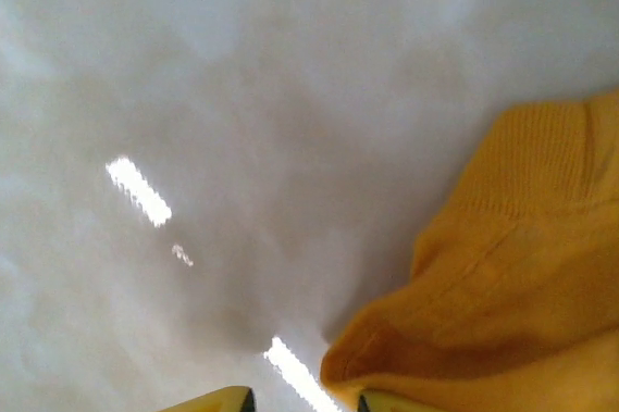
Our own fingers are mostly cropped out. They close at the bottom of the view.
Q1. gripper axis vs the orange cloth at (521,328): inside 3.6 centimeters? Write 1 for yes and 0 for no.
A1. 0

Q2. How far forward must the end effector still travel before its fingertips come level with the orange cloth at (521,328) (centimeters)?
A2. 0.5 centimeters

